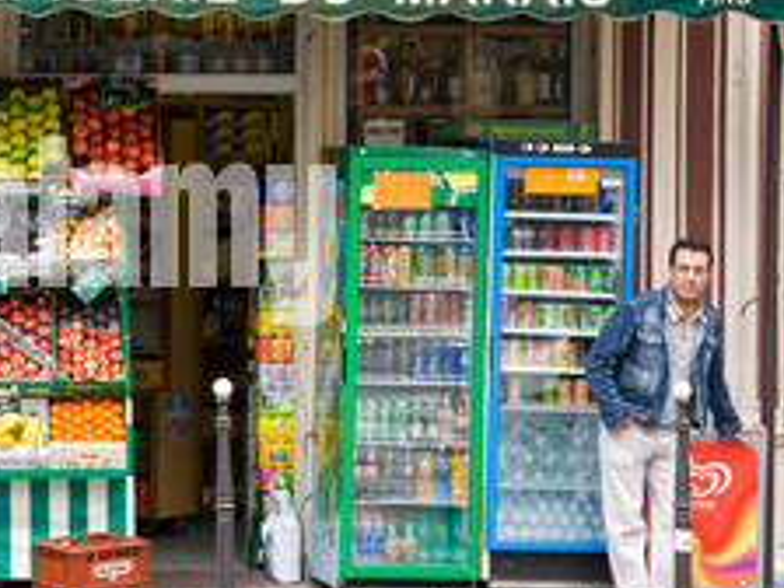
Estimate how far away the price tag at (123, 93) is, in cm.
953.1
